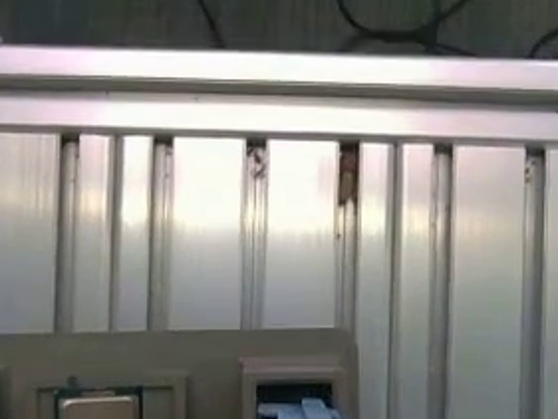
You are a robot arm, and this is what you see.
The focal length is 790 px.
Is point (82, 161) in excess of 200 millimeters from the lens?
Yes
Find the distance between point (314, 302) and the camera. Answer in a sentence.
Measured from the camera, point (314, 302) is 335 millimeters away.
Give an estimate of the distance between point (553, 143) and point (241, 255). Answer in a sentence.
Point (241, 255) lies at a distance from point (553, 143) of about 143 millimeters.
